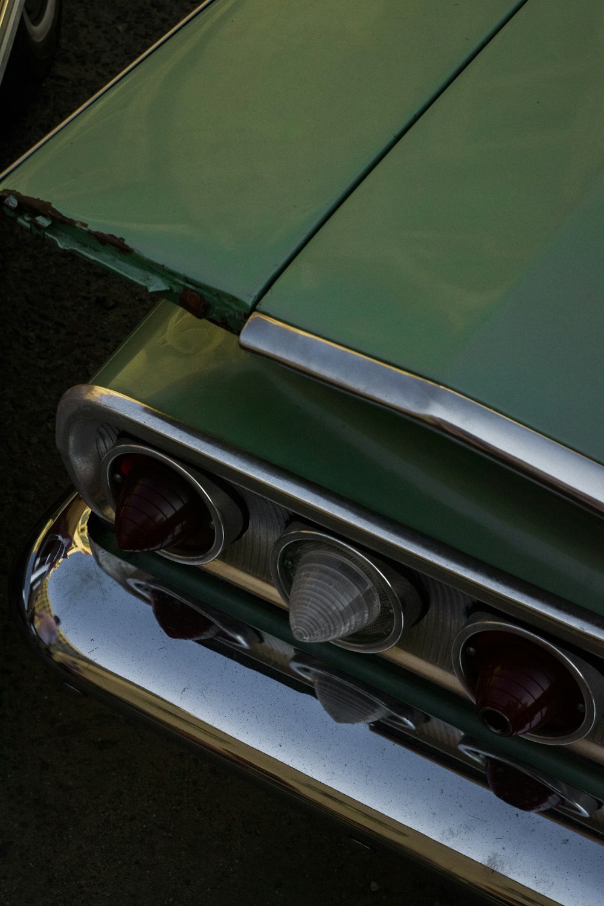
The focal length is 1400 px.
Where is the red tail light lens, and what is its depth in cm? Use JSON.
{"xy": [522, 687], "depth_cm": 106.7}
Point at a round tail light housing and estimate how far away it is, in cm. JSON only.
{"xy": [341, 592], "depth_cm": 111.3}
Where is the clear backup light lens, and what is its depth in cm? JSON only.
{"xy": [330, 598], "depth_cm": 111.1}
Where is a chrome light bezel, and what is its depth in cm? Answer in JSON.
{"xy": [199, 485], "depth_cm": 114.8}
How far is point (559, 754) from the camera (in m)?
1.185
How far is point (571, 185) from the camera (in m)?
1.100
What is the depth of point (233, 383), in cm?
112.3
